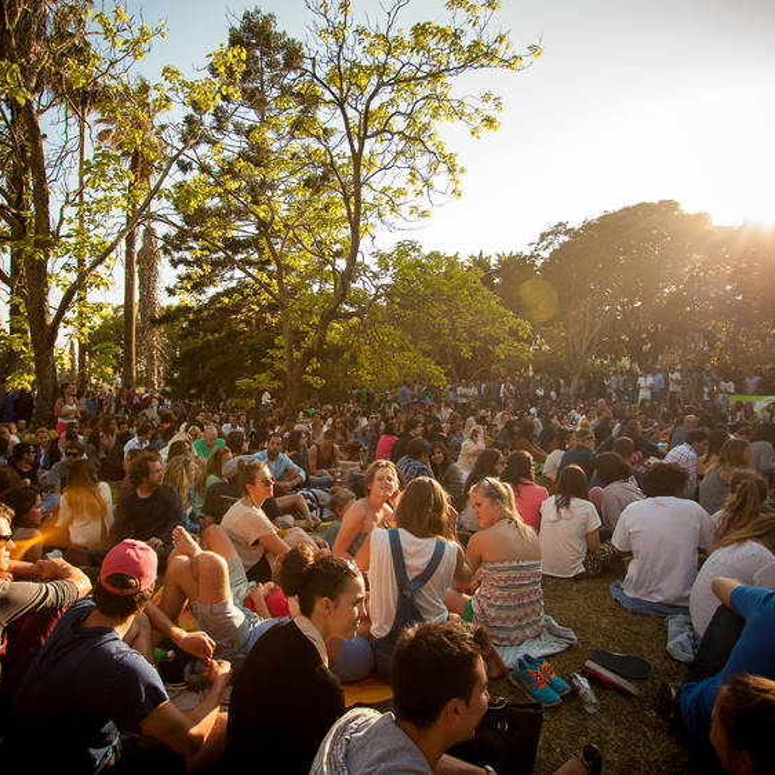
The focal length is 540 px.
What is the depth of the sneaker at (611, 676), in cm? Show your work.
Edge pixels: (584, 664), (639, 694)
True size parallel to the image plane ≈ 43.7 cm
Apparent size = √((639 − 584)² + (694 − 664)²) = 63 px
Depth = focal length × true size / apparent size = 540 × 43.7 / 63 = 374.6 cm
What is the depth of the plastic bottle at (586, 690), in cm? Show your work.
Edge pixels: (575, 672), (594, 713)
True size parallel to the image plane ≈ 29.6 cm
Apparent size = √((594 − 575)² + (713 − 672)²) = 45 px
Depth = focal length × true size / apparent size = 540 × 29.6 / 45 = 355.2 cm
